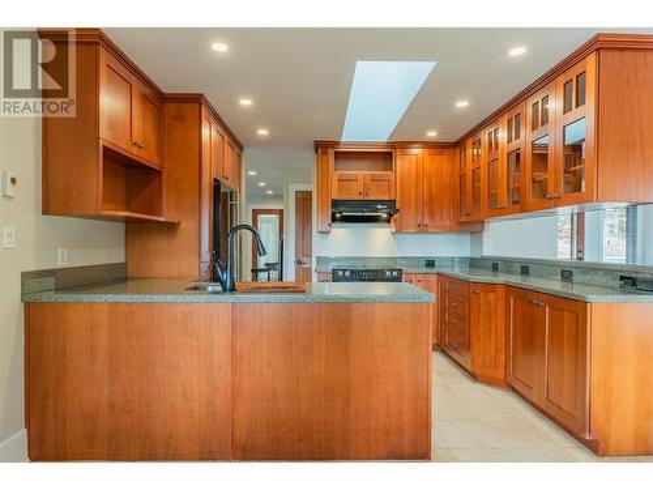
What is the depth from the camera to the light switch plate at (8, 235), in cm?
198.7
